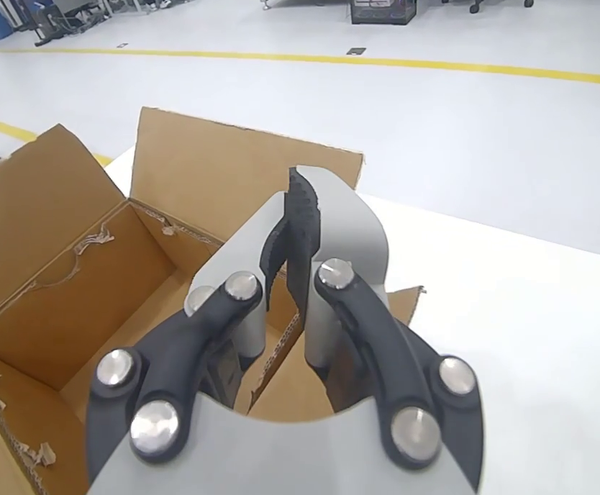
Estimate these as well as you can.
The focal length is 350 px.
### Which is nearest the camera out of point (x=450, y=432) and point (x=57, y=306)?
point (x=450, y=432)

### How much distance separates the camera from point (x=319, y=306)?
0.088 metres

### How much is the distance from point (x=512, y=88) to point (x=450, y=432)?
2.232 metres

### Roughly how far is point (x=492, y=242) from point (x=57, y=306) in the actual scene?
0.584 metres

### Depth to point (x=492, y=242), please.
0.498 metres

